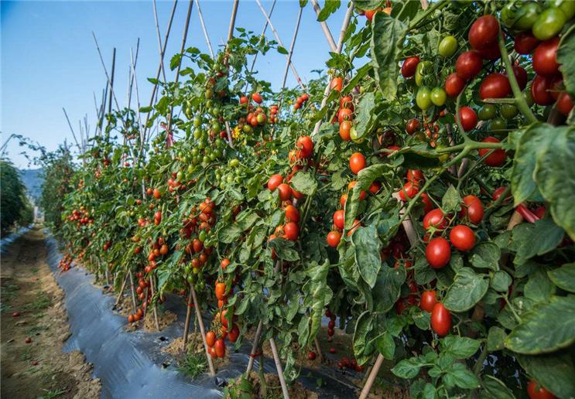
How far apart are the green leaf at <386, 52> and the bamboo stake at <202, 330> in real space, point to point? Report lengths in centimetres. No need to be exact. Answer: 89
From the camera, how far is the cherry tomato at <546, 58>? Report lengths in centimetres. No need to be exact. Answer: 33
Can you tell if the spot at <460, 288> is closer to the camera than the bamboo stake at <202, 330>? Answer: yep
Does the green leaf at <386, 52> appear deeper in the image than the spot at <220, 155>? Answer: nope
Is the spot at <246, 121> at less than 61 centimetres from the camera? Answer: nope
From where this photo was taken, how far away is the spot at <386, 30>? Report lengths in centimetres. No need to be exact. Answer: 38
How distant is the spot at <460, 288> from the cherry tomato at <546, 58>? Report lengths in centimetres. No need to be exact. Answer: 26
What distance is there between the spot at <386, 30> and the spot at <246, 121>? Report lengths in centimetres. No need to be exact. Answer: 55
